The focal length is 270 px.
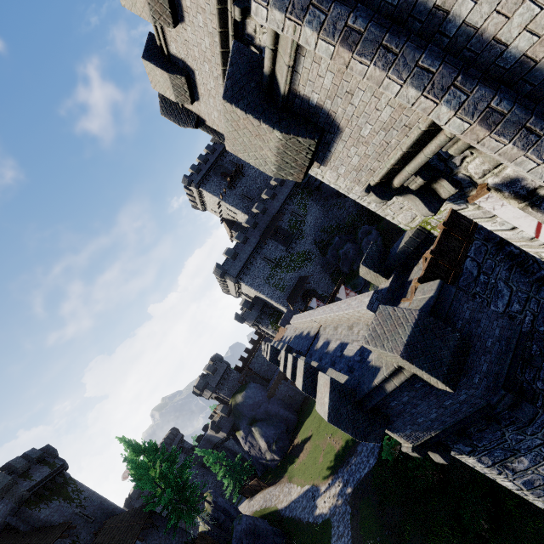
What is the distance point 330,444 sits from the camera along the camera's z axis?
31016 millimetres

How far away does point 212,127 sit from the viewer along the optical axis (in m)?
12.6

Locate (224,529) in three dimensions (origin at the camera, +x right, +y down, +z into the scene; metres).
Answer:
(-5.25, 28.61, 30.27)

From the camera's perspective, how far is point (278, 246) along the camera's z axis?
144ft

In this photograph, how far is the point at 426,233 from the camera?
1163 centimetres

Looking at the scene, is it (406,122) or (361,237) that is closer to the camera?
(406,122)

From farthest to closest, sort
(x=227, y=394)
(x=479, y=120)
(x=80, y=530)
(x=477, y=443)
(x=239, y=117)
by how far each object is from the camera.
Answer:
(x=227, y=394) > (x=80, y=530) > (x=477, y=443) > (x=239, y=117) > (x=479, y=120)

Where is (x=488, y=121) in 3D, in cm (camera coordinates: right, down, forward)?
(262, -182, 329)

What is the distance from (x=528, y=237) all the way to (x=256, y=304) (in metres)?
42.1

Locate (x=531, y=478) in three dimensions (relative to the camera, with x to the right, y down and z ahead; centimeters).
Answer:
(837, 667, 877)

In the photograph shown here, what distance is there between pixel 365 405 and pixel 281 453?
4024 centimetres

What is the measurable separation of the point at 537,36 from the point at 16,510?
4249 cm

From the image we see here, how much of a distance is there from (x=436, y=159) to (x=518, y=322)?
7617mm

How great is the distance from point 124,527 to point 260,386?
84.8 ft

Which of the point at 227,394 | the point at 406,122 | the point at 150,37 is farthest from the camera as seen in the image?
the point at 227,394

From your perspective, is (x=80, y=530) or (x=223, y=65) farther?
(x=80, y=530)

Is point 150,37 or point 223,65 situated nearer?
point 223,65

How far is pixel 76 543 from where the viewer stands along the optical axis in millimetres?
24875

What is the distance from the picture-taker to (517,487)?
9148 millimetres

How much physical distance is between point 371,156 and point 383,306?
4.77m

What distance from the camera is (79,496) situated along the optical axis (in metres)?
29.5

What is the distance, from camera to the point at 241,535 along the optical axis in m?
26.0

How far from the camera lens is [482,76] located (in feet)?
10.6
